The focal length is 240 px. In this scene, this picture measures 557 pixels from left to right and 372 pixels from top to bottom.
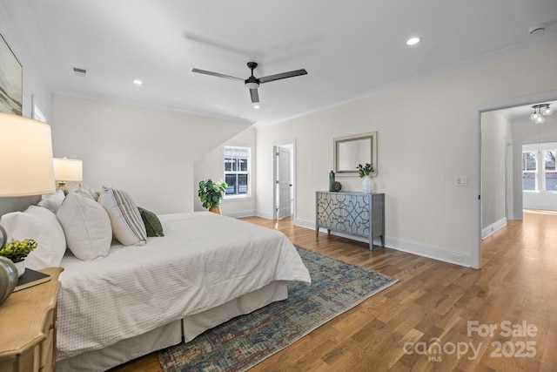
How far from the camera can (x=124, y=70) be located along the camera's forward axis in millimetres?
3211

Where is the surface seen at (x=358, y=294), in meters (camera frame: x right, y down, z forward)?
(0.78, 1.07, 2.36)

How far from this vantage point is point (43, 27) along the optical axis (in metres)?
2.29

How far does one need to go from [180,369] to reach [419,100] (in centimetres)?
409

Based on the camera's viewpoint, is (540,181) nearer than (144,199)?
No

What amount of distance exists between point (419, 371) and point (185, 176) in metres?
4.87

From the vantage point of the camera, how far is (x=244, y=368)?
148 centimetres

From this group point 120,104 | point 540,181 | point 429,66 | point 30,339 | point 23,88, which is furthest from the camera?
point 540,181

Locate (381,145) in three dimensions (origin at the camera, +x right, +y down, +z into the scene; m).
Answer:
(1.70, -0.66, 3.94)

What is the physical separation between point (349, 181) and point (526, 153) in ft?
25.4

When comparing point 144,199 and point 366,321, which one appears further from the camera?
point 144,199

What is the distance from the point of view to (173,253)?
1653mm

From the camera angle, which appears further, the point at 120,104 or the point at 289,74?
the point at 120,104

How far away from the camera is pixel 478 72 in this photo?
296 cm

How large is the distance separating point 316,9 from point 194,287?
2.42 metres

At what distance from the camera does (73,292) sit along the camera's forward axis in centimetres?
126

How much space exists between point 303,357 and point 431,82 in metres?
3.71

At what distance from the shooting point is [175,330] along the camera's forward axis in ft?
5.45

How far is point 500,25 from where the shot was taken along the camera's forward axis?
226 centimetres

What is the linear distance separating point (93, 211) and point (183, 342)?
111 centimetres

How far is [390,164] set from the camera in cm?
385

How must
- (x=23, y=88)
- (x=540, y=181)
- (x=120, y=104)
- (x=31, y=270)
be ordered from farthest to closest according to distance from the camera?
(x=540, y=181) → (x=120, y=104) → (x=23, y=88) → (x=31, y=270)

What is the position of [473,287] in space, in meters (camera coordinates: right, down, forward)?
(2.05, 1.06, 2.52)
